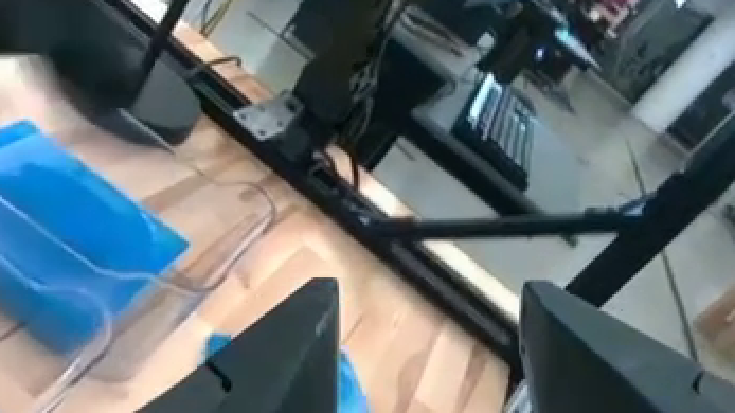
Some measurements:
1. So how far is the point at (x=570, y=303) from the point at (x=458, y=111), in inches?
approx 44.5 in
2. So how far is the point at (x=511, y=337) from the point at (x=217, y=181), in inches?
approx 15.1 in
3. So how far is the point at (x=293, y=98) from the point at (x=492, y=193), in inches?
approx 15.7 in
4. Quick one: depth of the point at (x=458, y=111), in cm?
It's roughly 120.5 cm from the lens.
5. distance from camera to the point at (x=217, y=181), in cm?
I'd say 72.3 cm.
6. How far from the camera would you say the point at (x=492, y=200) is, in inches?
Roughly 43.1 in.
